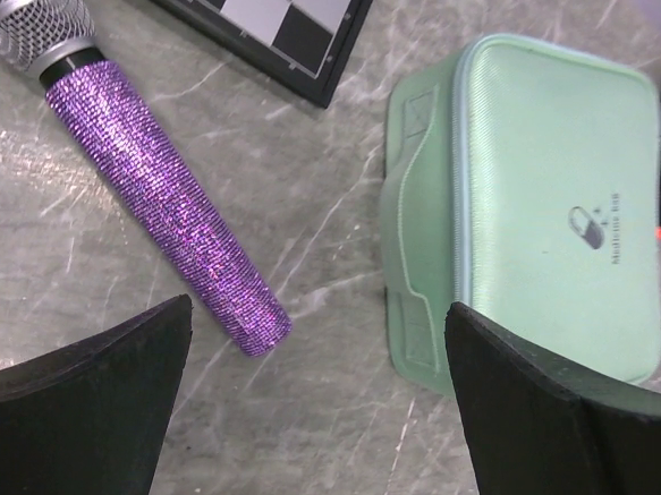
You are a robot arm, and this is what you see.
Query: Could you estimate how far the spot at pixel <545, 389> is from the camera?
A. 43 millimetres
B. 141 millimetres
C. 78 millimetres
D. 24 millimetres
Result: C
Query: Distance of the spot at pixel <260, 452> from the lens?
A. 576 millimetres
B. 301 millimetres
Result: B
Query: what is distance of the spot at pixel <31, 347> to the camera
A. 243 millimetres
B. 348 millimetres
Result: A
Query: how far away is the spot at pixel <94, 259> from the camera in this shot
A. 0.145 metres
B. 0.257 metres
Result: B
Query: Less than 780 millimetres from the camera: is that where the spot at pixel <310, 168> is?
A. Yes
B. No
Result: A
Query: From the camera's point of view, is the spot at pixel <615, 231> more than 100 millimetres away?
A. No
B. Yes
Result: B
